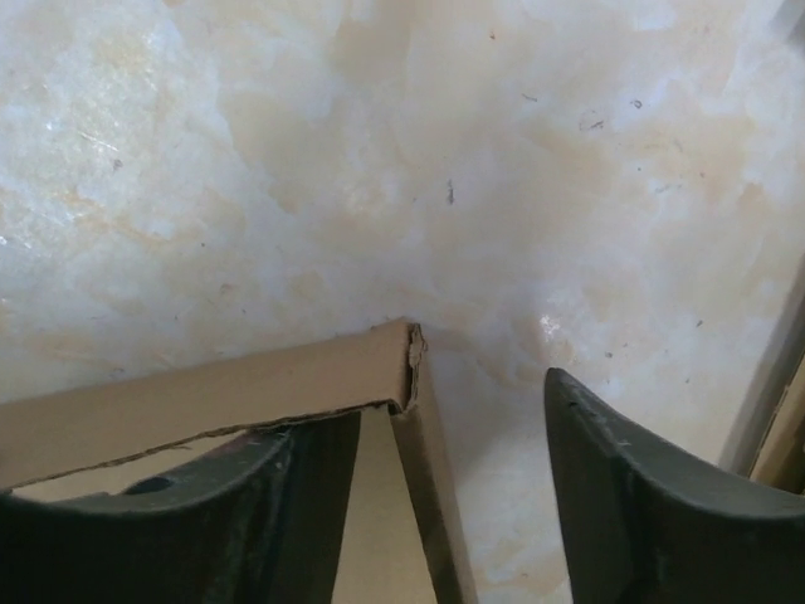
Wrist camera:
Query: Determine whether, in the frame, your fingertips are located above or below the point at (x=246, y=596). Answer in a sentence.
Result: The fingertips appear above the point at (x=246, y=596) in the frame.
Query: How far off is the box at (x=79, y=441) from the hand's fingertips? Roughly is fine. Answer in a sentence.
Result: Distance is 3 inches.
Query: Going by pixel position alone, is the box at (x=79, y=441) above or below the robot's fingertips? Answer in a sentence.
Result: In the camera image, the box at (x=79, y=441) is below the robot's fingertips.
